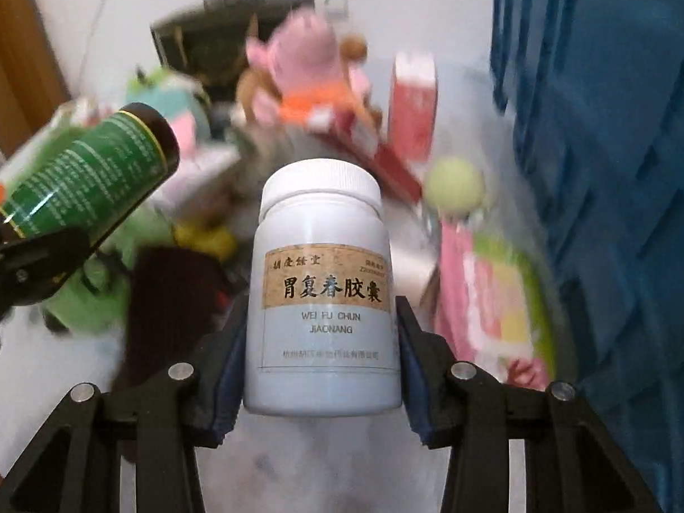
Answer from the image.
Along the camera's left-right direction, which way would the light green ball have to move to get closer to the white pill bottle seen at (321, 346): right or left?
Left.

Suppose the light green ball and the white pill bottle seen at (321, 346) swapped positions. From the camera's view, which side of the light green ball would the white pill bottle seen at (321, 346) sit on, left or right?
Right.

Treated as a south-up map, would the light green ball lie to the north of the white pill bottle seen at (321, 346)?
No.

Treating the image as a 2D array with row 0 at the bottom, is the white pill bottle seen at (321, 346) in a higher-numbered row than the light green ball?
No.

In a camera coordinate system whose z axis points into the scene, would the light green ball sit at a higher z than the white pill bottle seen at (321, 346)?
Yes.

